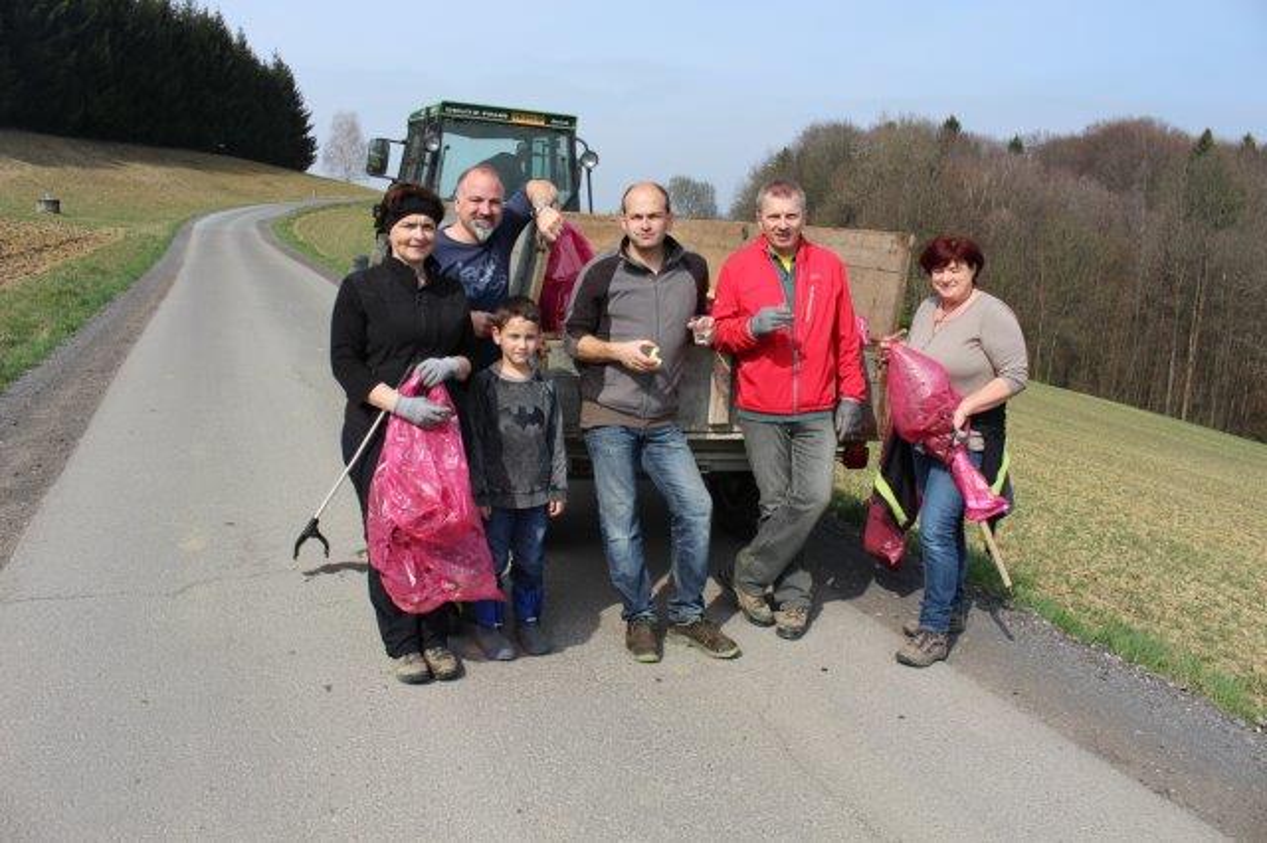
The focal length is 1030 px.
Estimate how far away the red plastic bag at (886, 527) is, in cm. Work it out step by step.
Endpoints: (873, 496), (896, 568)
Physical size ~ 35.1 cm
Size in the image = sqrt((896 - 873)**2 + (568 - 496)**2) = 76 px
Depth = focal length * physical size / size in the image = 1030 * 35.1 / 76 = 475.7 cm
